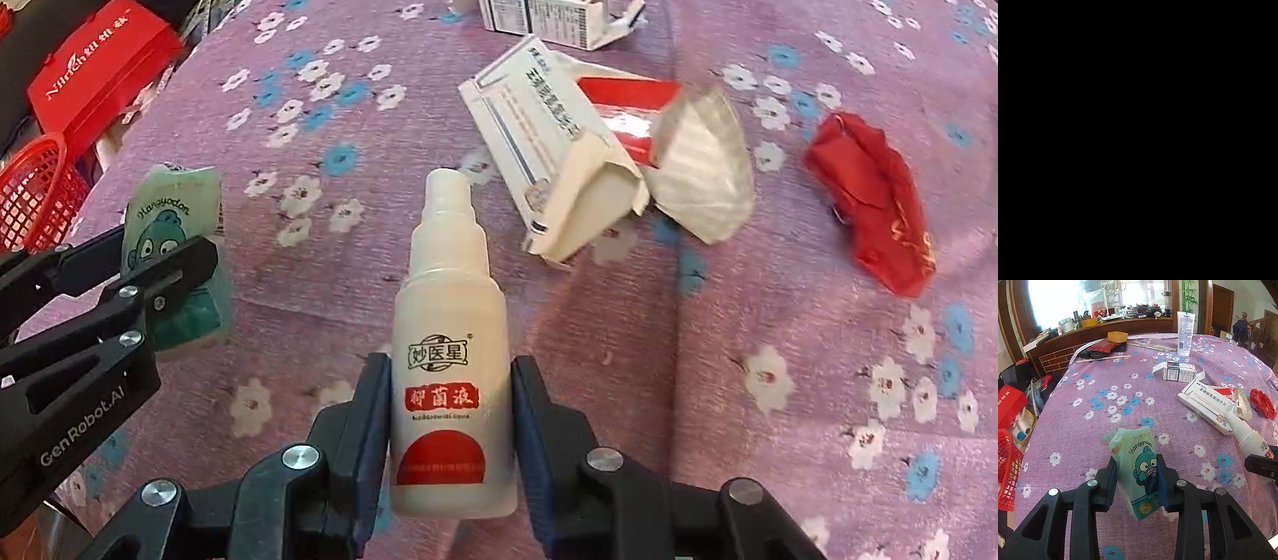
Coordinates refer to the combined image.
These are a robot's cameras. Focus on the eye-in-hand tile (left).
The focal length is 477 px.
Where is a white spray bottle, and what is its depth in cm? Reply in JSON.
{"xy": [452, 329], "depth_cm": 11.0}
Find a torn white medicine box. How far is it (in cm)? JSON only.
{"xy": [533, 128], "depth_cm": 20.3}
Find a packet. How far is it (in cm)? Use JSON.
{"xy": [177, 228], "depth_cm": 16.6}
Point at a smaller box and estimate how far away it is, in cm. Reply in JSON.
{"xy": [545, 9], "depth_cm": 25.7}
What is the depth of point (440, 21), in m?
0.318
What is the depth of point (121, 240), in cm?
16.9
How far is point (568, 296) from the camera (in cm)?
18.8
